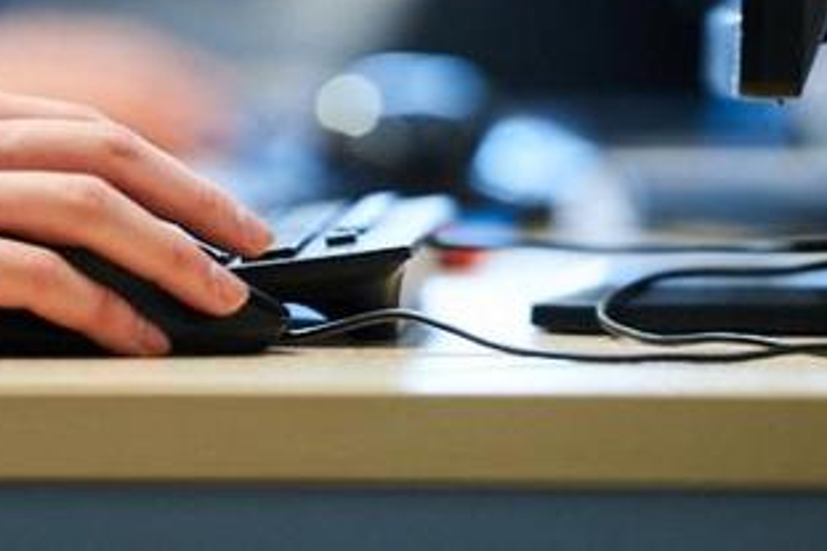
Q: Looking at this photo, what's the depth of the black keyboard?
1: 109 centimeters 2: 56 centimeters 3: 29 centimeters 4: 211 centimeters
A: 1: 109 centimeters
